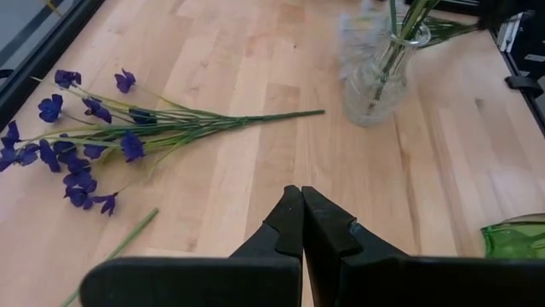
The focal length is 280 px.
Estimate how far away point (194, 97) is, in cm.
37.7
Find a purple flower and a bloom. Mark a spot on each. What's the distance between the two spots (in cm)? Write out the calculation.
Purple flower: at (49, 106), depth ~ 31.9 cm
Bloom: at (66, 78), depth ~ 32.9 cm
Gap across the image ~ 3.8 cm
Depth gap = 32.9 - 31.9 = 1.0 cm
Straight-line distance = sqrt(gap across the image**2 + depth gap**2) = sqrt(3.8**2 + 1.0**2) = 3.9 cm
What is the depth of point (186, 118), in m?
0.35
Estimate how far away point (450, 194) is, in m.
0.34
